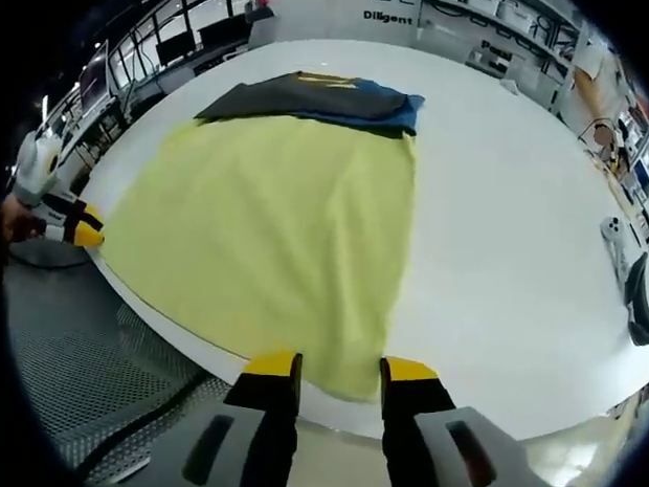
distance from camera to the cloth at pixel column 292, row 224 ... 16 cm
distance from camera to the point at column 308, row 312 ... 13 cm
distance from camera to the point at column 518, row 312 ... 12 cm
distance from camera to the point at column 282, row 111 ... 25 cm
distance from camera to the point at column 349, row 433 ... 9 cm
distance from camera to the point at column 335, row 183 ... 18 cm
